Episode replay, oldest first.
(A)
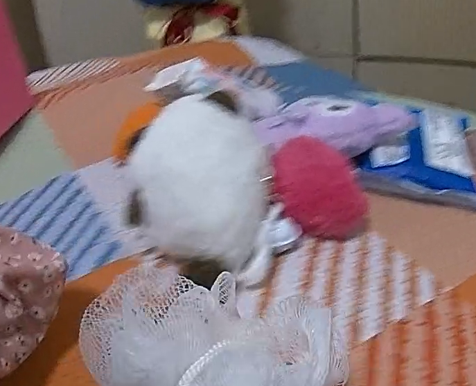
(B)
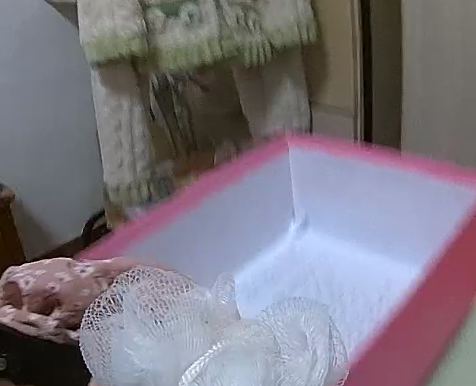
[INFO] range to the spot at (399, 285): 0.438 m.
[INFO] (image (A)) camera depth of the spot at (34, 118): 0.449 m.
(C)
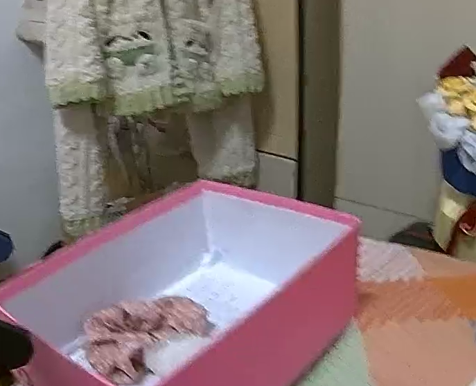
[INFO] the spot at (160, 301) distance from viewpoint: 0.498 m.
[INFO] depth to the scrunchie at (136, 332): 0.459 m.
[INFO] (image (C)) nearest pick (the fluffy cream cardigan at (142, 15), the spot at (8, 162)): The fluffy cream cardigan at (142, 15).
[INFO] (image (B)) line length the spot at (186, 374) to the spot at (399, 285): 0.368 m.
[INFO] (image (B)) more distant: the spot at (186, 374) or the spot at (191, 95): The spot at (191, 95).
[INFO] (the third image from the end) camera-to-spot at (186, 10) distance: 0.885 m.
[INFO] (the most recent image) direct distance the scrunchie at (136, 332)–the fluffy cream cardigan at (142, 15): 0.884 m.
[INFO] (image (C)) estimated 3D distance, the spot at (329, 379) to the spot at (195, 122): 1.101 m.
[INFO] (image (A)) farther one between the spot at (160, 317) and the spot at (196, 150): The spot at (196, 150).
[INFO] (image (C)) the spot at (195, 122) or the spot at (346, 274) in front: The spot at (346, 274).
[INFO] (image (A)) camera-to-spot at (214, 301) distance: 0.130 m.
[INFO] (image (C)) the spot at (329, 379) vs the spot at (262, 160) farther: The spot at (262, 160).
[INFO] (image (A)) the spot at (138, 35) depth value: 1.129 m.
